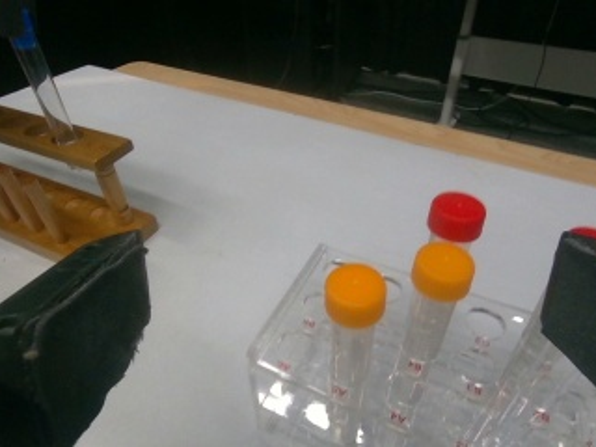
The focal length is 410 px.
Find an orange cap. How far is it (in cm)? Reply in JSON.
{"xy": [354, 282], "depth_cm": 13.6}
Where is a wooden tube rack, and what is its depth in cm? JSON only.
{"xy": [43, 215], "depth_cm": 29.3}
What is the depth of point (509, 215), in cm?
35.2
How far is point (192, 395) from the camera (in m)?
0.232
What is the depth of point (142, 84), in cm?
59.4
